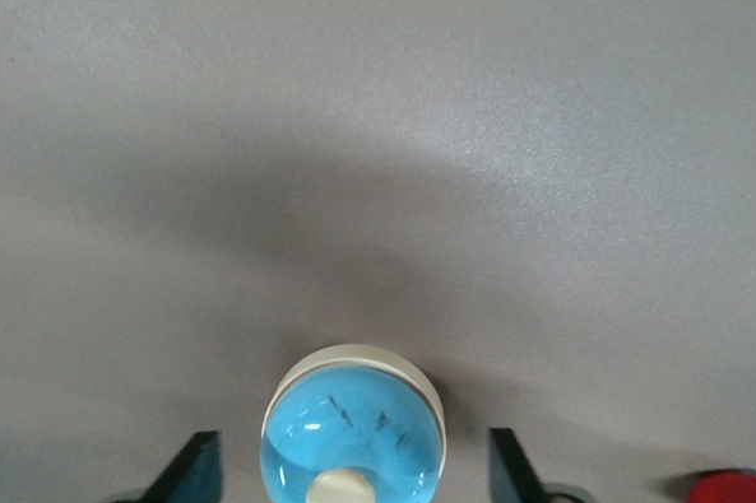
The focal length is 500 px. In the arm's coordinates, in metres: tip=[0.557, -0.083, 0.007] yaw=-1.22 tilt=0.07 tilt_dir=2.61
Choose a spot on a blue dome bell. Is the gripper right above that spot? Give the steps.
Blue dome bell: at (355, 450)
Where the gripper would land: (354, 442)
Offset right in the picture ≈ 0.003 m
Offset up in the picture ≈ 0.011 m
Picture right, in the arm's axes = (cos(yaw), sin(yaw)) = (cos(-1.22), sin(-1.22)) = (0.344, -0.939)
Picture up, in the arm's axes = (-sin(yaw), cos(yaw)) = (0.939, 0.344)
Move = offset right × picture right + offset up × picture up = 0.003 × (0.344, -0.939) + 0.011 × (0.939, 0.344) = (0.011, 0.001) m
New position = tip + move = (0.557, -0.083) + (0.011, 0.001) = (0.568, -0.082) m
Length of the move = √(0.011² + 0.001²) = 0.011 m
Lined up (within 0.02 m)? 0.011 < 0.02, so yes
